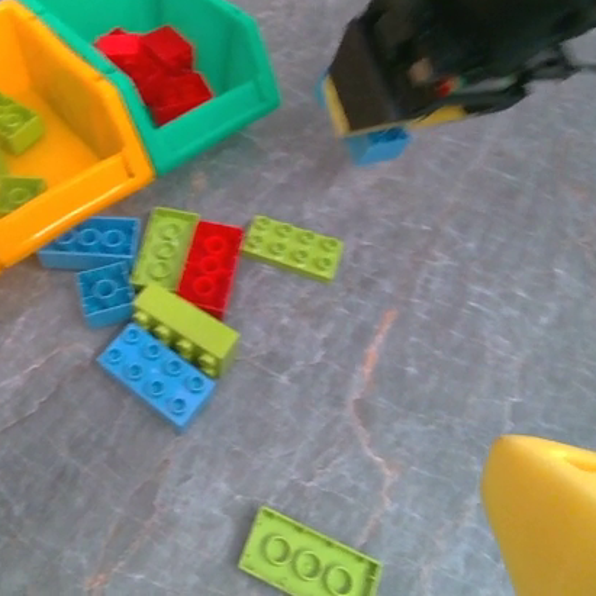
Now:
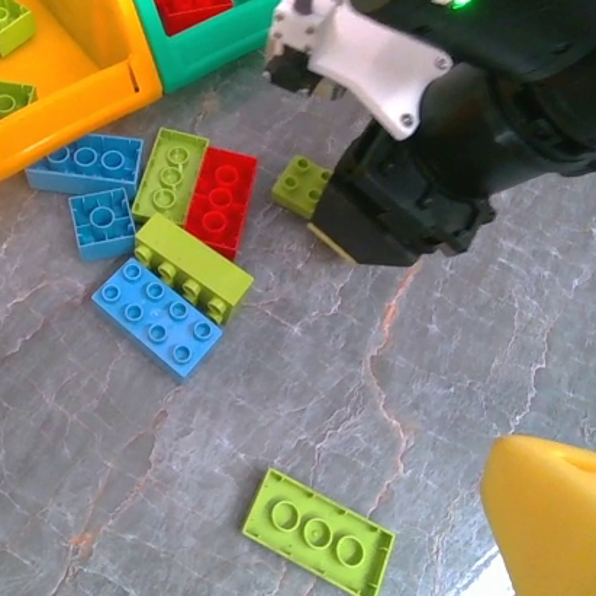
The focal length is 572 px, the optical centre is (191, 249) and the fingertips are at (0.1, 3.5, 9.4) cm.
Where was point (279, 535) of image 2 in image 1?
[273, 569]
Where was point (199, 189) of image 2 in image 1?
[191, 258]
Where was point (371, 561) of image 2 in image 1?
[361, 590]
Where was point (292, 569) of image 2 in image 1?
out of view
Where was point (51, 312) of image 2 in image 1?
[64, 375]
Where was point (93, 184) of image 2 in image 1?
[97, 260]
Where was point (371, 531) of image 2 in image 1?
[359, 561]
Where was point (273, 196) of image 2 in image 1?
[258, 260]
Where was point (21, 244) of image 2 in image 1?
[36, 317]
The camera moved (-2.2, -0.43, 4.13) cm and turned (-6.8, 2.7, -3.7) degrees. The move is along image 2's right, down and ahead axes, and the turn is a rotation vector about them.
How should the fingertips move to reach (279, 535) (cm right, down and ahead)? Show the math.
Match in image 1: (273, 569)
Lens distortion: small
Without the rotation = (273, 569) rotated by (6.8, -2.7, 3.7) degrees = (224, 487)
Disparity in x = 224 - 279 = -55 px
Pixels from centre = 224 - 191 = 33 px
Depth = (focal length * move right - pixels from centre * move ahead) / disparity = (572 * (-2.2) - 33 * 4.13) / (-55) = (-1258.4 - 136.29) / (-55) = -1394.69 / (-55) = 25.4 cm
Right of the camera ≈ 3.9 cm
Down from the camera ≈ 12.8 cm
Offset = (right, down, depth) - fingertips = (3.9, 12.8, 25.4) - (0.1, 3.5, 9.4) = (3.8, 9.3, 16.0) cm
Is that point where the fingertips would close? no
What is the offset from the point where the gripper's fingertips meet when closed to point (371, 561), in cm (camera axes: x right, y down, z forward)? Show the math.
Match in image 1: (361, 590)
Lens distortion: small
Without the rotation = (361, 590) rotated by (6.8, -2.7, 3.7) degrees = (304, 509)
Disparity in x = 304 - 371 = -67 px
Pixels from centre = 304 - 191 = 113 px
Depth = (focal length * move right - pixels from centre * move ahead) / disparity = (572 * (-2.2) - 113 * 4.13) / (-67) = (-1258.4 - 466.69) / (-67) = -1725.09 / (-67) = 25.7 cm
Right of the camera ≈ 8.2 cm
Down from the camera ≈ 14.2 cm
Offset = (right, down, depth) - fingertips = (8.2, 14.2, 25.7) - (0.1, 3.5, 9.4) = (8.1, 10.7, 16.3) cm
Is that point where the fingertips would close? no
